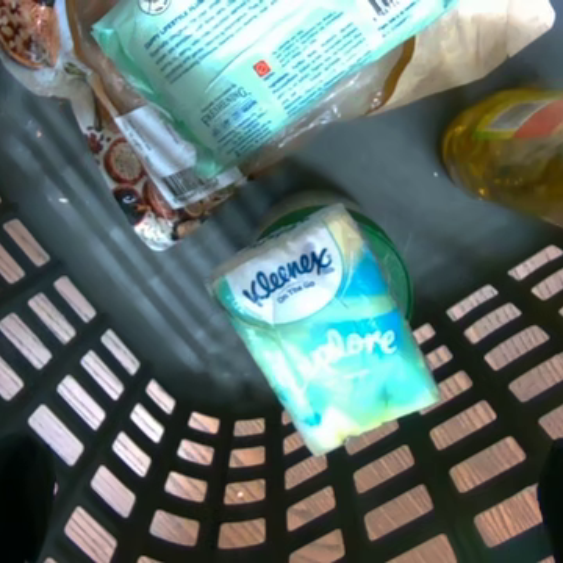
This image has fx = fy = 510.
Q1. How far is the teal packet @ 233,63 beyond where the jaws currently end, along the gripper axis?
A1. Around 13.7 centimetres to go.

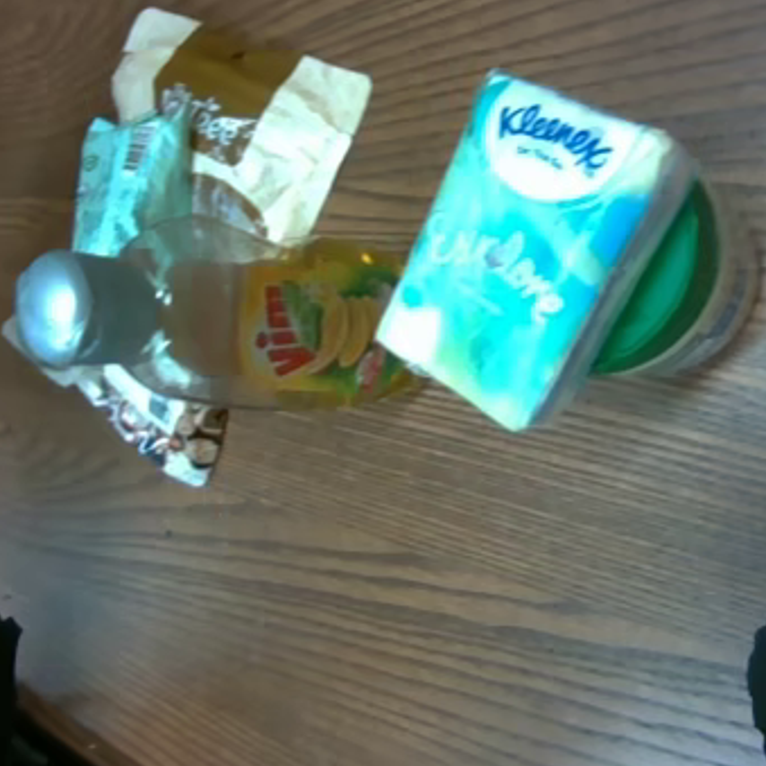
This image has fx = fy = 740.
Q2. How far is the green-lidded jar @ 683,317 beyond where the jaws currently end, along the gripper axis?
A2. Around 10.5 centimetres to go.

